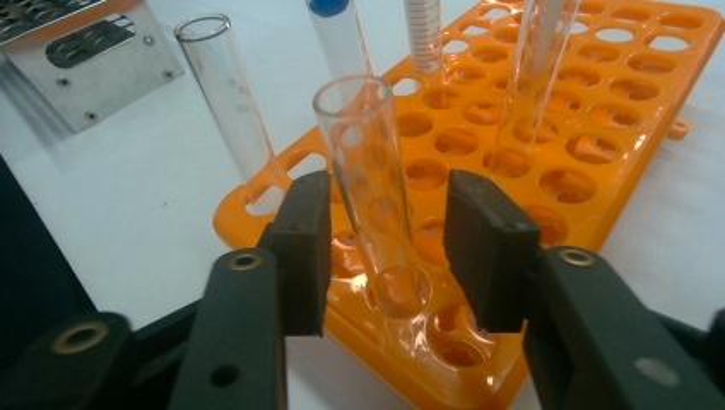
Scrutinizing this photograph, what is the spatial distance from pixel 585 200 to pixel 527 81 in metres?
0.046

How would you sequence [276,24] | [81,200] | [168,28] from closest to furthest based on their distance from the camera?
[81,200] < [276,24] < [168,28]

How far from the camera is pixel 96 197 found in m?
0.240

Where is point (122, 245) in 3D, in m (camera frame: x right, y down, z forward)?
(-0.136, 0.023, 0.210)

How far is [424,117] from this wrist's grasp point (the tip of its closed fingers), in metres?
0.075

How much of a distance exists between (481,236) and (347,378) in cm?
9.7

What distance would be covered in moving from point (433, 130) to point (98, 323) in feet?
0.443

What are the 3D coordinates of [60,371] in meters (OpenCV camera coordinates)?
(-0.041, 0.023, 0.050)

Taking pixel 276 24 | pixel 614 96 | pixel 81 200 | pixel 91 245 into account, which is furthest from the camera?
pixel 276 24

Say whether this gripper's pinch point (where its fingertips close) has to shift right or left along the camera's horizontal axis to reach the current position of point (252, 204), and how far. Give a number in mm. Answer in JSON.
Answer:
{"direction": "left", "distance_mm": 52}

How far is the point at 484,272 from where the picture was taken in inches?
2.99

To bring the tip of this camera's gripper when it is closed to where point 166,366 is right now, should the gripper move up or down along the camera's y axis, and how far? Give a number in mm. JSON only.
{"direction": "down", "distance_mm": 21}

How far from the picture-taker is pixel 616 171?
13.2 cm

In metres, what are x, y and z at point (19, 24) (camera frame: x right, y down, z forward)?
(-0.239, -0.125, 0.258)

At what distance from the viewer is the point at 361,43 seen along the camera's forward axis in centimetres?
12.3

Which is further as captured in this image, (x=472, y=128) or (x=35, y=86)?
(x=35, y=86)

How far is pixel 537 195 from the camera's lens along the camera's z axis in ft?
0.427

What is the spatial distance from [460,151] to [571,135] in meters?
0.044

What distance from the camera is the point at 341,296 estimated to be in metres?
0.116

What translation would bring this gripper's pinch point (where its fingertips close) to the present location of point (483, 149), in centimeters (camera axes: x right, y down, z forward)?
(4.0, -2.9, 3.8)

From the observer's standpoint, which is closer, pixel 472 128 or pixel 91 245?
pixel 472 128

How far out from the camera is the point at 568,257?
69 mm

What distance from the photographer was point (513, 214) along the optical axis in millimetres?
76

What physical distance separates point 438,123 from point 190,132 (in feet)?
0.638

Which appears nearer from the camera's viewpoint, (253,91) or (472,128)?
(472,128)

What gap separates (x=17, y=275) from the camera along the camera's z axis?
0.207 metres

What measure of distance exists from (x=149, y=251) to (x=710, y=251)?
0.270m
